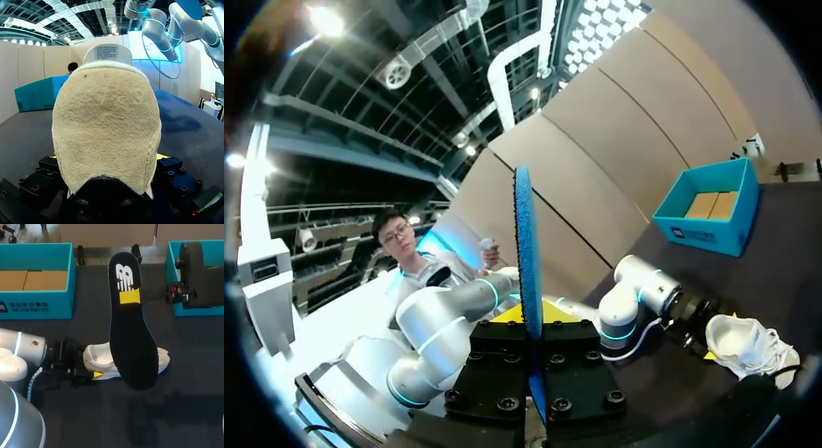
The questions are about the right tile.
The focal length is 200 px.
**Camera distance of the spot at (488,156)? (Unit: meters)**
1.559 m

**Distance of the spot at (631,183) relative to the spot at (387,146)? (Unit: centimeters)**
611.2 cm

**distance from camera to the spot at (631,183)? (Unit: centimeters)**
178.7 cm

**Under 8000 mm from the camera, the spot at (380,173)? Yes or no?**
Yes

